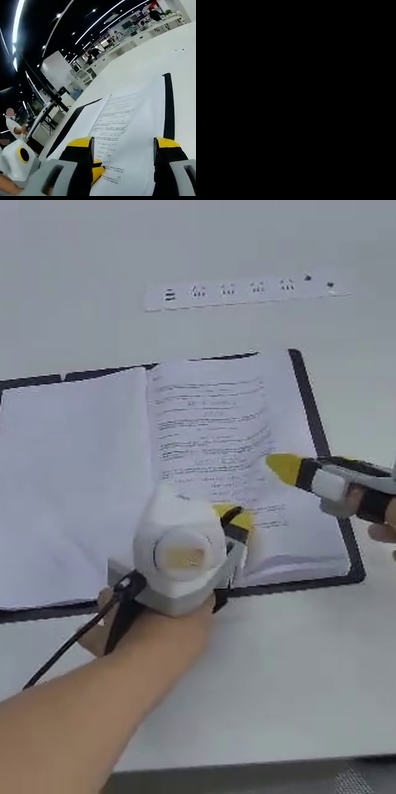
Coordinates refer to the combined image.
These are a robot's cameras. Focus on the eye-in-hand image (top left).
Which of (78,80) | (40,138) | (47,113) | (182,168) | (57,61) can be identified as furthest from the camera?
(57,61)

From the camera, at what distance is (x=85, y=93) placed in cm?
72.2

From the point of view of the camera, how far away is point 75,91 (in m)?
4.04

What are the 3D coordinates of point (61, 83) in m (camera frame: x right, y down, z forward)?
(-1.562, -0.590, 4.228)

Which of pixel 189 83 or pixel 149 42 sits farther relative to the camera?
pixel 149 42

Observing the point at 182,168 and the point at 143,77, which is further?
the point at 143,77

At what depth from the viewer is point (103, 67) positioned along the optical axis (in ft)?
8.68

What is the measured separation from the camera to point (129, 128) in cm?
17.5

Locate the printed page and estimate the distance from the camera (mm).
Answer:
(127, 116), 206 mm

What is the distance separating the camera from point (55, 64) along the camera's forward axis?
13.801ft

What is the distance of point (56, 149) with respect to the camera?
35.9cm

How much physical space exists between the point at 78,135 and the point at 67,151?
245mm

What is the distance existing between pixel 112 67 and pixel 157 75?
1.776 feet

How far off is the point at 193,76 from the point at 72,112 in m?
0.58

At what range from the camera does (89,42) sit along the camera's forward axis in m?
5.24

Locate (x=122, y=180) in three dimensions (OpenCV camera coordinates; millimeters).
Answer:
(24, 111, 103)

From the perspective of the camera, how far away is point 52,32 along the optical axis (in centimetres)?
280.3
